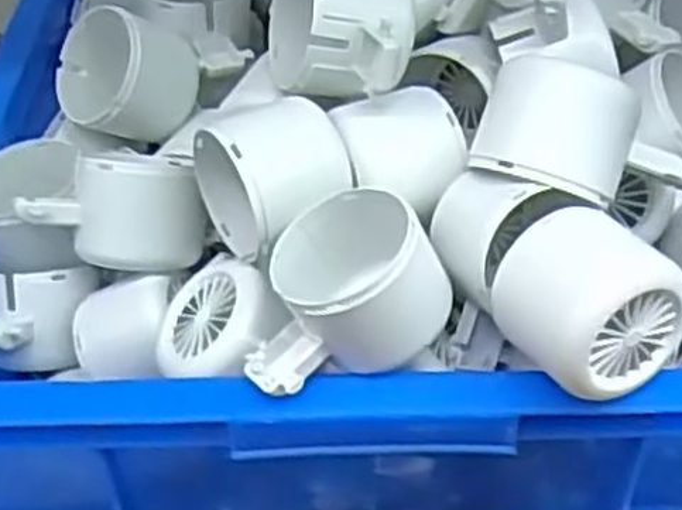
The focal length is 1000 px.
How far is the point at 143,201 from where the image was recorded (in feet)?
1.42

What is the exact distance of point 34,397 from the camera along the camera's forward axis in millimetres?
380

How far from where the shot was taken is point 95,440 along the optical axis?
1.297ft

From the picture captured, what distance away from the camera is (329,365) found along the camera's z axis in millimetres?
375

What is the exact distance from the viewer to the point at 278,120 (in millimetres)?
394

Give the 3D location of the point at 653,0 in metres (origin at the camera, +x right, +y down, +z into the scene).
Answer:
(0.153, -0.124, 0.492)

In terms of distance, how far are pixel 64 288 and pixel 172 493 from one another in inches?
4.13

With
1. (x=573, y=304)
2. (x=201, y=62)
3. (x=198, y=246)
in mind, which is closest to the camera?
(x=573, y=304)

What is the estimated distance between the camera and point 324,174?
1.278ft

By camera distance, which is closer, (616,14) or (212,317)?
(212,317)

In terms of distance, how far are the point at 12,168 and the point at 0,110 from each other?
0.07 metres

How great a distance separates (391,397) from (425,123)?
111mm

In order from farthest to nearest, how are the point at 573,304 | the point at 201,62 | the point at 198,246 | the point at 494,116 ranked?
1. the point at 201,62
2. the point at 198,246
3. the point at 494,116
4. the point at 573,304

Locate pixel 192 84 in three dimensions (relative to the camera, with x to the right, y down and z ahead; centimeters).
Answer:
(-7.5, -8.7, 50.8)

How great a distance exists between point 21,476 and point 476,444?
7.52 inches

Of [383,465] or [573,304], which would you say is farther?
[383,465]

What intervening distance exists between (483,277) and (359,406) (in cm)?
6.7

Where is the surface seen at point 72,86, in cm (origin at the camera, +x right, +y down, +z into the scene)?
(-13.5, -8.5, 50.5)

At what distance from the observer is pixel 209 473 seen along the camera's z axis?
45.0 cm

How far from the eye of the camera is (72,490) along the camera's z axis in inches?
16.43

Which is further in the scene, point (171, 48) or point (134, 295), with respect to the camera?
point (171, 48)

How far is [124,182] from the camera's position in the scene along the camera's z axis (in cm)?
42.6

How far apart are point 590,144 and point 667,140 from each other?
90mm
